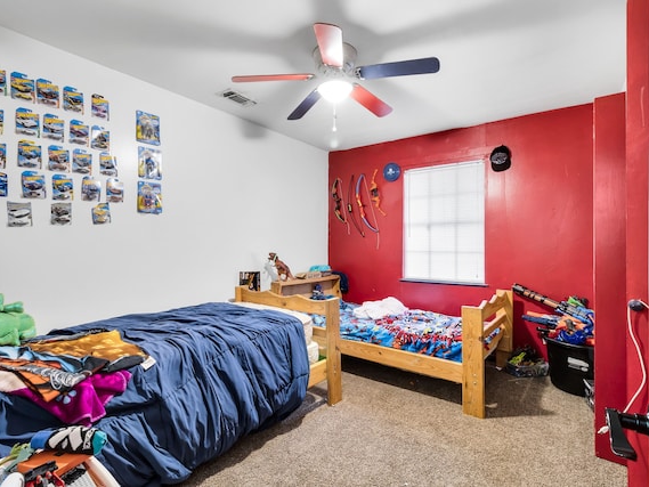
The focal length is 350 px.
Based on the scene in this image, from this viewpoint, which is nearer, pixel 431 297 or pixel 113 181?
pixel 113 181

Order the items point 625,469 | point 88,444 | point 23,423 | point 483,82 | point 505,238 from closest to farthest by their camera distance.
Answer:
point 88,444
point 23,423
point 625,469
point 483,82
point 505,238

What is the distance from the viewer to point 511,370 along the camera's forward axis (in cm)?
304

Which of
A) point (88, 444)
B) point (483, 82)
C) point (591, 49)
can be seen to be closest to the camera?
point (88, 444)

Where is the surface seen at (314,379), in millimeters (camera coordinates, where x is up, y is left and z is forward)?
(-950, 71, 2426)

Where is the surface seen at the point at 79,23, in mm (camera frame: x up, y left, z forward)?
(1259, 1402, 1981)

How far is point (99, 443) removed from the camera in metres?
1.01

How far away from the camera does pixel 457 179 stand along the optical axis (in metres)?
3.67

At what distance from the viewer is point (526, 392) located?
105 inches

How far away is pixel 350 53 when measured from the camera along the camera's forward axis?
6.92 ft

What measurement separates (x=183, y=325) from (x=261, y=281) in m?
1.51

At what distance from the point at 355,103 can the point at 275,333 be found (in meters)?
2.04

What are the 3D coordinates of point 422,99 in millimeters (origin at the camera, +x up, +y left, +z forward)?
(1203, -822, 2904)

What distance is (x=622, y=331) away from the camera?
173 cm

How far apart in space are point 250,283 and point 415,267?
1.85 metres

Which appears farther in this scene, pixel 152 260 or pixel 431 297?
pixel 431 297

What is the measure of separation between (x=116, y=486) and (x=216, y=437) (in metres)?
0.76

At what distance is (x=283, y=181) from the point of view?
391 centimetres

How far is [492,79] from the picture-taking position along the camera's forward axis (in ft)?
8.39

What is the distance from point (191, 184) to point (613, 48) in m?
3.14

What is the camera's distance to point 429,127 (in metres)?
3.59

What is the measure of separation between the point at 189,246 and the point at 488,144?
3010 millimetres

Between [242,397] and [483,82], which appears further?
[483,82]
